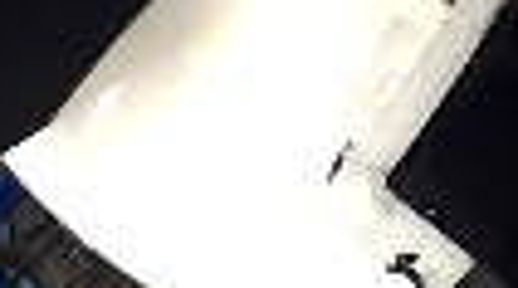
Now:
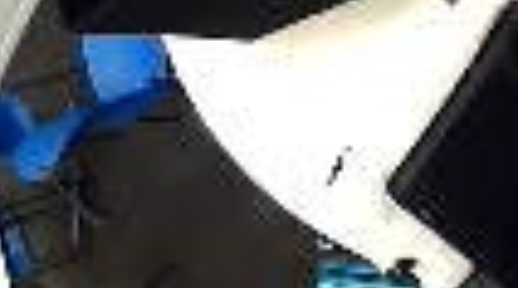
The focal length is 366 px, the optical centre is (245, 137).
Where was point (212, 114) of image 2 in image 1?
[65, 212]
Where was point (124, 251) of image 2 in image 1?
hidden
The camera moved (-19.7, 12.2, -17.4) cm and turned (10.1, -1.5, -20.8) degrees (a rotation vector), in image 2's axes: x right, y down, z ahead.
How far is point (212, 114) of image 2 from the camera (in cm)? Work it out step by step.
Match in image 1: (65, 212)
Lens distortion: too large to triangulate
Depth ≈ 59.8 cm
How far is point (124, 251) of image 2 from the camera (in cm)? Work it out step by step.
Match in image 1: hidden, so can't triangulate
Depth ≈ 230.5 cm
